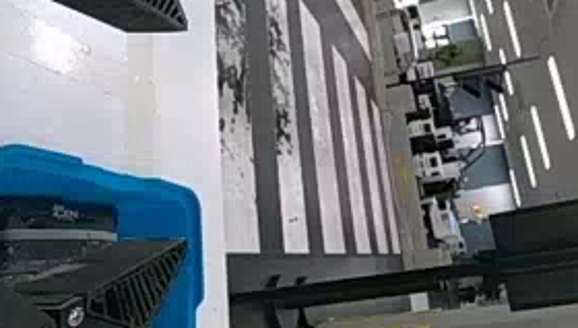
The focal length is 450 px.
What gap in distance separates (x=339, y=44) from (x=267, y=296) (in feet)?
12.877

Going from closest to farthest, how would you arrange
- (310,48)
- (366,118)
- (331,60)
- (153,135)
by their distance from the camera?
(153,135)
(310,48)
(331,60)
(366,118)

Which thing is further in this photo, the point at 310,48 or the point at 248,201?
the point at 310,48

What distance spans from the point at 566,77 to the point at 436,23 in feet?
7.584

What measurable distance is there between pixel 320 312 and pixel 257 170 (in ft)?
3.790

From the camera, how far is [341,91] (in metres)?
4.849

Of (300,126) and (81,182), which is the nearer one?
(81,182)

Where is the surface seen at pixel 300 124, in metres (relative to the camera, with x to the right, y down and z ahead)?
(0.096, -0.301, 3.408)

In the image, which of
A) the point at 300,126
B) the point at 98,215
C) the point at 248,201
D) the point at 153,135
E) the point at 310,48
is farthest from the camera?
the point at 310,48

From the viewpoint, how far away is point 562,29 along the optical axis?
17.645ft

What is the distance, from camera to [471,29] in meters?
6.970

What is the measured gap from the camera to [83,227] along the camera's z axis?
1.430 ft

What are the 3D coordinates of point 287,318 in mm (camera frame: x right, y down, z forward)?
(5, 860, 2580)

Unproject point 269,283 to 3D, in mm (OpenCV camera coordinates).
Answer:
(-95, 644, 2505)

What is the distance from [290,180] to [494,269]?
1724 mm

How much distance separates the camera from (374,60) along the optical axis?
22.945 ft

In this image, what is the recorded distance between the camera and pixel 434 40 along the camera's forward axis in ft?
23.664

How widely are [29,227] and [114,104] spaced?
0.181 m

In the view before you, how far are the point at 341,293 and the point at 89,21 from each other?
137.9cm

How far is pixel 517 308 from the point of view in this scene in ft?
5.020

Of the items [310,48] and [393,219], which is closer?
[310,48]

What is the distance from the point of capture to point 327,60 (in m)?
4.503

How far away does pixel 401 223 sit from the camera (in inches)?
276.26
